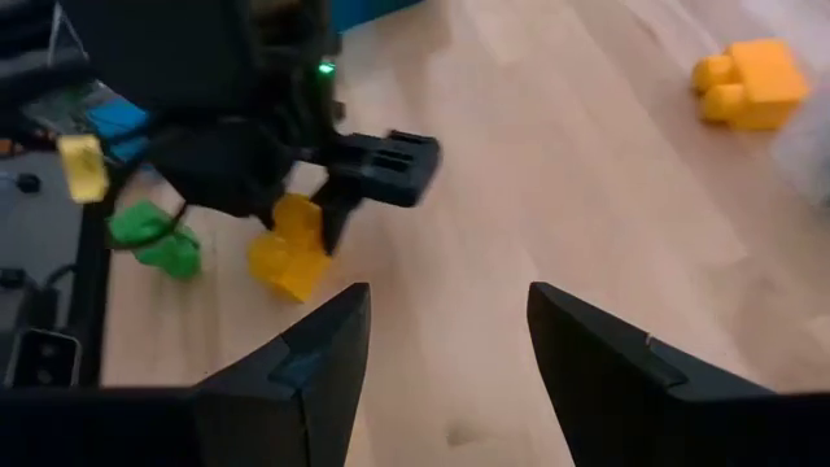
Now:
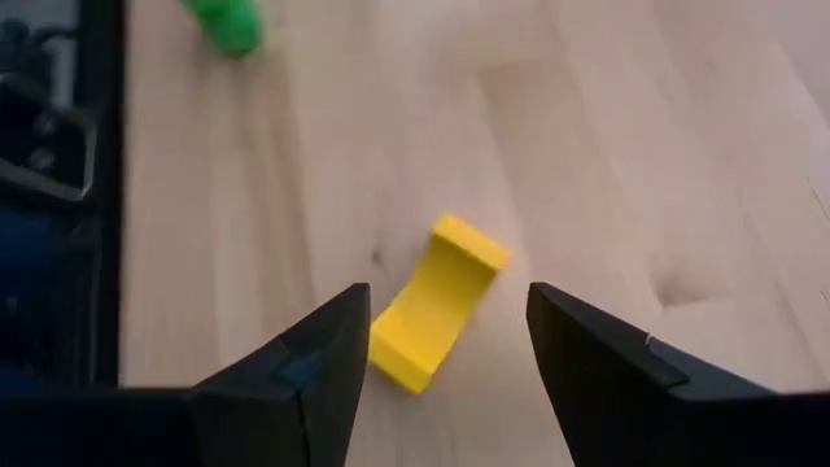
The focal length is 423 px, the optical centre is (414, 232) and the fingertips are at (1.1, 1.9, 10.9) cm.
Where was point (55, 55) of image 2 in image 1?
[60, 290]
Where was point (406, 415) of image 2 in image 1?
out of view
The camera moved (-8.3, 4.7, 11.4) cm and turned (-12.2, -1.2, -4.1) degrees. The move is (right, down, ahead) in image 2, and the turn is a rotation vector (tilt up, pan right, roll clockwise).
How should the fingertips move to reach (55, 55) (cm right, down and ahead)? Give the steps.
Match in image 1: (60, 290)
Lens distortion: small
With the camera's turn undone = (60, 290) rotated by (12.2, 1.2, 4.1) degrees = (75, 175)
Parallax in y = 175 - 55 = 120 px
Pixels from centre = 175 - 232 = -57 px
Depth = (focal length * move down - pixels from centre * move ahead) / parallax = (423 * 4.7 - (-57) * 11.4) / 120 = (1988.1 - (-649.8)) / 120 = 2637.9 / 120 = 22.0 cm
Right of the camera ≈ -18.9 cm
Down from the camera ≈ -9.3 cm
Offset = (right, down, depth) - fingertips = (-18.9, -9.3, 22.0) - (1.1, 1.9, 10.9) = (-20.0, -11.2, 11.1) cm
Would the fingertips close on that exact spot? no
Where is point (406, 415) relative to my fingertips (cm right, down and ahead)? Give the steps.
Match in image 1: out of view, so can't triangulate
Depth by eye ≈ 16.8 cm
Right of the camera = (x - centre x) * depth / focal length = (406 - 414) * 16.8 / 423 = -0.3 cm
Down from the camera = (y - centre y) * depth / focal length = (415 - 232) * 16.8 / 423 = 7.3 cm
Offset = (right, down, depth) - fingertips = (-0.3, 7.3, 16.8) - (1.1, 1.9, 10.9) = (-1.4, 5.4, 5.9) cm
Would the fingertips close on that exact spot? no
